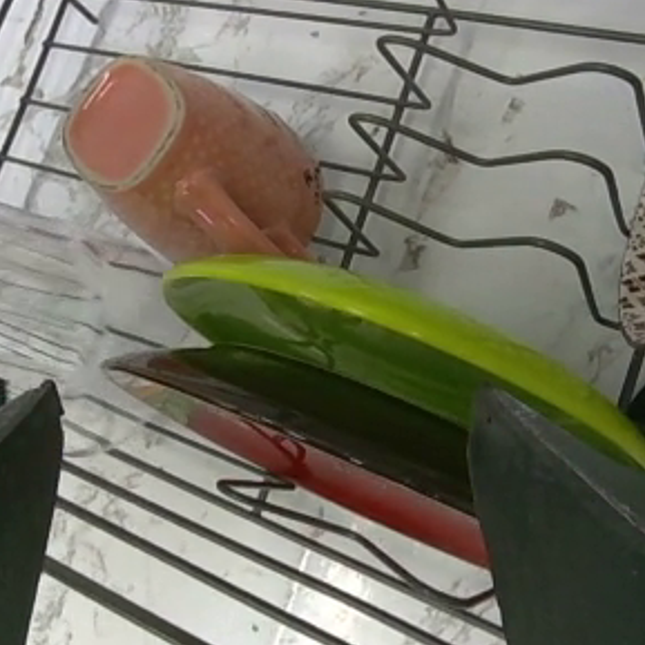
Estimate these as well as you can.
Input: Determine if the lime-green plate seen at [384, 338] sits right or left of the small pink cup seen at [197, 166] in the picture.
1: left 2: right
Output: 2
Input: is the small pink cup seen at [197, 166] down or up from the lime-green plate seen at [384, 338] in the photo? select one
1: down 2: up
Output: 2
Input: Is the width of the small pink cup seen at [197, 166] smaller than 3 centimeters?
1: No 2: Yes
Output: 1
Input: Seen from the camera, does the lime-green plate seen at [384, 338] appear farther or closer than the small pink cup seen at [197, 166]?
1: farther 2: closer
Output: 2
